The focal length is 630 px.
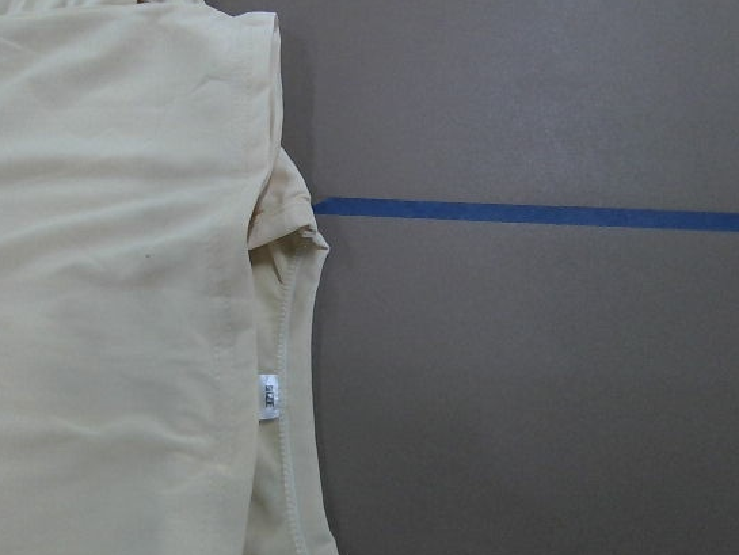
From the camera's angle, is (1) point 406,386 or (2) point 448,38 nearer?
(1) point 406,386

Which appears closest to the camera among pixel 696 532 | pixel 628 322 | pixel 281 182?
pixel 696 532

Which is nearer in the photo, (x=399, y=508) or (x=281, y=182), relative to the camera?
(x=399, y=508)

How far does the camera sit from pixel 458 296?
0.988 ft

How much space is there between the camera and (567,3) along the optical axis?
0.357 metres

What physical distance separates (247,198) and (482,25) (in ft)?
0.552

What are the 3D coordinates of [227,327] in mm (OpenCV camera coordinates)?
(-66, 23, 290)

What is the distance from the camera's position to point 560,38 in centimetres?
34.9

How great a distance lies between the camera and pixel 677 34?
0.346 meters

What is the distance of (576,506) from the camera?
267mm

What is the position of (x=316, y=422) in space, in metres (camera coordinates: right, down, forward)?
(-0.024, 0.066, 0.285)

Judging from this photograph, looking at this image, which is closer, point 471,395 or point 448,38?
point 471,395

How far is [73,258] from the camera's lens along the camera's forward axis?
1.012 feet

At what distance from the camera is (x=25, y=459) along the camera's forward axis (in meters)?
0.277

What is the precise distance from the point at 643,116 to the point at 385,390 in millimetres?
197

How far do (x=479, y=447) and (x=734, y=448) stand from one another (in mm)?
109

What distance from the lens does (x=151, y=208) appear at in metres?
0.314

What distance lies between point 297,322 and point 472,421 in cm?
9.3

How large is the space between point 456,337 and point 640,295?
89 millimetres

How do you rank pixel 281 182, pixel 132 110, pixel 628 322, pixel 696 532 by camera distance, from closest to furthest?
pixel 696 532 → pixel 628 322 → pixel 281 182 → pixel 132 110

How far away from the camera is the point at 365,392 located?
288mm

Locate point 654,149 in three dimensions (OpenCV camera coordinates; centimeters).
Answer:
(14.6, -6.5, 32.2)

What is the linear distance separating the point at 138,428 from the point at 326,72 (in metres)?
0.211
